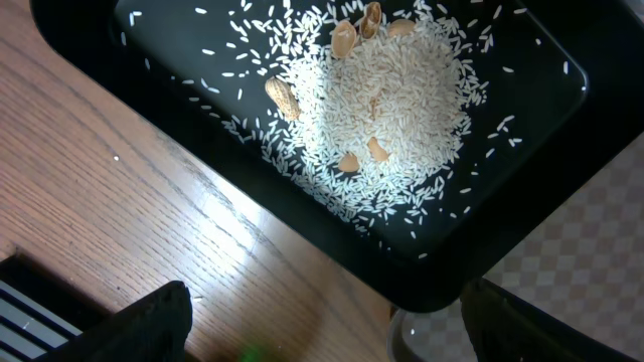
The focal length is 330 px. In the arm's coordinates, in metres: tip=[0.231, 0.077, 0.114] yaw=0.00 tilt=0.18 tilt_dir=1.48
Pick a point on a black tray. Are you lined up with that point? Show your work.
Black tray: pixel (580, 124)
Where the gripper would land: (320, 182)
Offset right in the image ≈ 0.157 m
Offset up in the image ≈ 0.040 m
Image right, in the arm's axes = (cos(yaw), sin(yaw)) = (cos(0.00), sin(0.00)) = (1.000, 0.000)
Image up, in the arm's axes = (-sin(yaw), cos(yaw)) = (0.000, 1.000)
Move = offset right × image right + offset up × image up = 0.157 × (1.000, 0.000) + 0.040 × (0.000, 1.000) = (0.157, 0.040) m
Goal = tip + move = (0.231, 0.077) + (0.157, 0.040) = (0.388, 0.117) m
Distance to move = √(0.157² + 0.040²) = 0.162 m
Lined up (within 0.02 m)? 0.162 ≥ 0.02, so no
